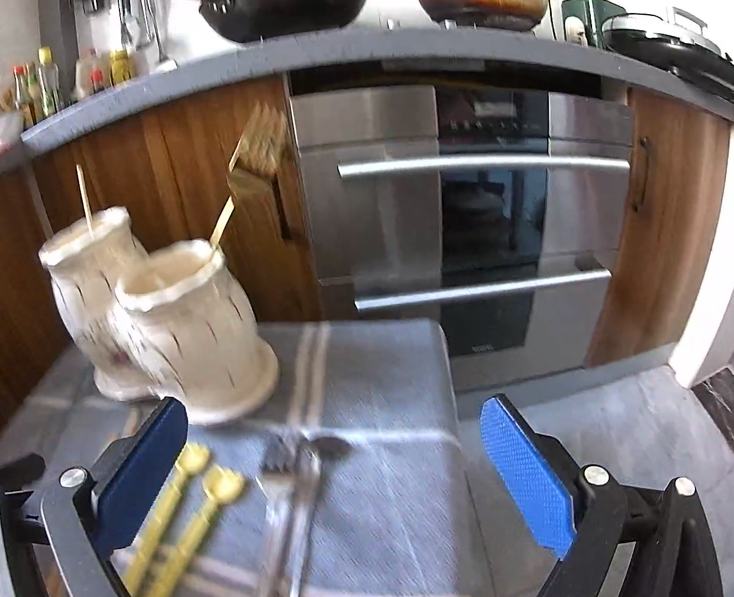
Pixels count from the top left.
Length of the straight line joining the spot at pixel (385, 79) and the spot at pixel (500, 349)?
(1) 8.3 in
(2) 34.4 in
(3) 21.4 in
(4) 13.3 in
3
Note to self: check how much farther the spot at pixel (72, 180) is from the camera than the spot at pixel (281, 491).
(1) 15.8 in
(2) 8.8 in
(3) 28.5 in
2
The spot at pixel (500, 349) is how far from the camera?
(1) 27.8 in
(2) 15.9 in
1
